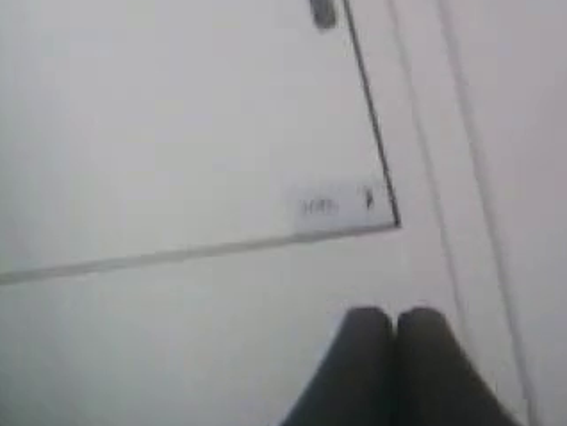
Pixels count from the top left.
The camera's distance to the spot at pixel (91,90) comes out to 1159 mm.
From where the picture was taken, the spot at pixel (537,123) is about 979 mm away.
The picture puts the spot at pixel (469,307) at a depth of 1070 mm.
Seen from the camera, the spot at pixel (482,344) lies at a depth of 1080 mm.
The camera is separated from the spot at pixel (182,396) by 1256 mm.
